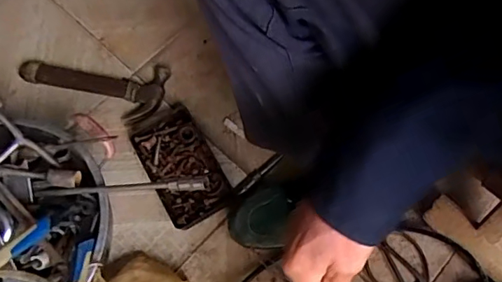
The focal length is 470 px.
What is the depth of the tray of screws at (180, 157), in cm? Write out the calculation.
Edge pixels: (153, 114), (209, 217)
Actual span across the view ≈ 18.7 cm
Span in pixels = √((209 − 153)² + (217 − 114)²) = 117 px
Depth = focal length × actual span ÷ span in pixels = 470 × 18.7 ÷ 117 = 75.1 cm
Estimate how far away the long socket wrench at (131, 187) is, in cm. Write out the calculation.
Edge pixels: (37, 191), (209, 184)
Actual span across the view ≈ 22.6 cm
Span in pixels = √((209 − 37)² + (191 − 184)²) = 172 px
Depth = focal length × actual span ÷ span in pixels = 470 × 22.6 ÷ 172 = 61.8 cm
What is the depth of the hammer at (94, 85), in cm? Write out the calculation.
Edge pixels: (17, 72), (169, 77)
Actual span across the view ≈ 25.6 cm
Span in pixels = √((169 − 17)² + (77 − 72)²) = 152 px
Depth = focal length × actual span ÷ span in pixels = 470 × 25.6 ÷ 152 = 79.2 cm
